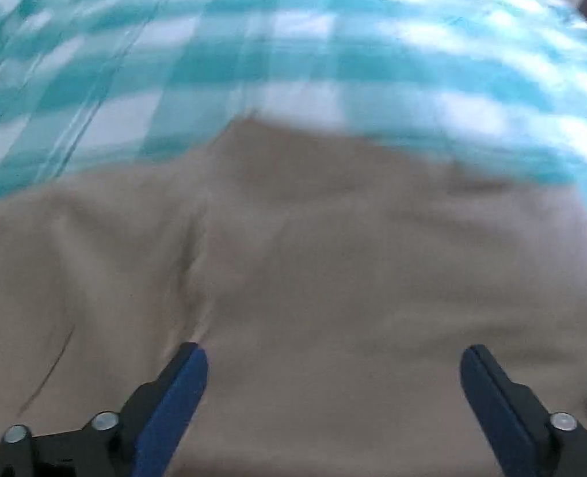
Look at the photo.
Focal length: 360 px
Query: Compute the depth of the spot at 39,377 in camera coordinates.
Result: 0.143 metres.
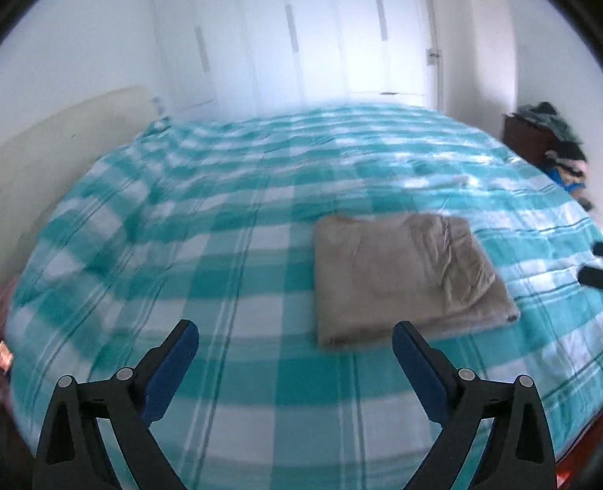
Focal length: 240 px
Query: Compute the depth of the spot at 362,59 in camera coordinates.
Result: 1.578 metres.
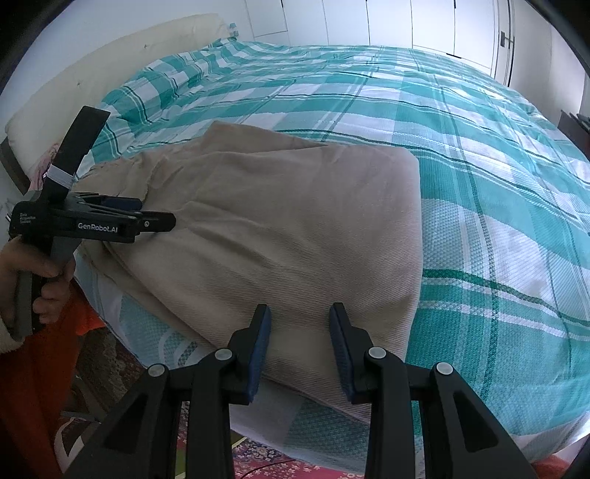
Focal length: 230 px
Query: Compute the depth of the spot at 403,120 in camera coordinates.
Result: 0.266 metres.
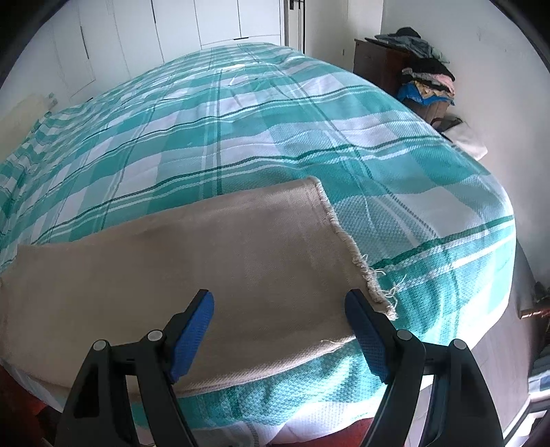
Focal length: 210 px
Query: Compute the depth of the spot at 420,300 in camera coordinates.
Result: 0.115 metres.
